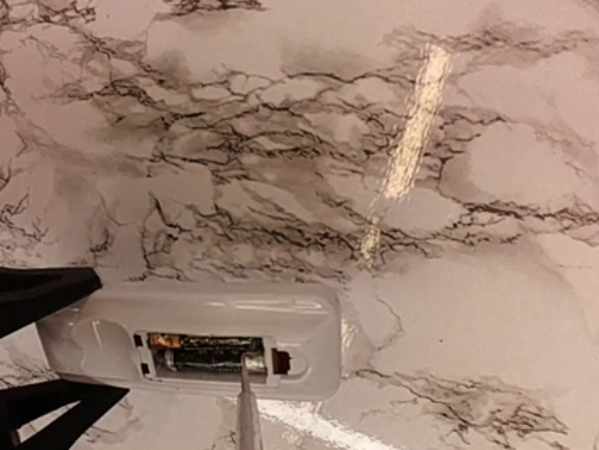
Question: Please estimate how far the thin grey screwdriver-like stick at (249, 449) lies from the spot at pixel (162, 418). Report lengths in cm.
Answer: It comes to 20.2 centimeters.

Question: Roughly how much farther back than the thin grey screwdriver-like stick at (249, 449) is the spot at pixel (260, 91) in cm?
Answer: The spot at pixel (260, 91) is farther by 15.9 centimeters.

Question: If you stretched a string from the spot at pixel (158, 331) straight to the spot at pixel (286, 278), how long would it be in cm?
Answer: About 10.9 centimeters, straight-line.

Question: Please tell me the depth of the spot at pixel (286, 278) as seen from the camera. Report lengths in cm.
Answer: It's 27.0 centimeters away.

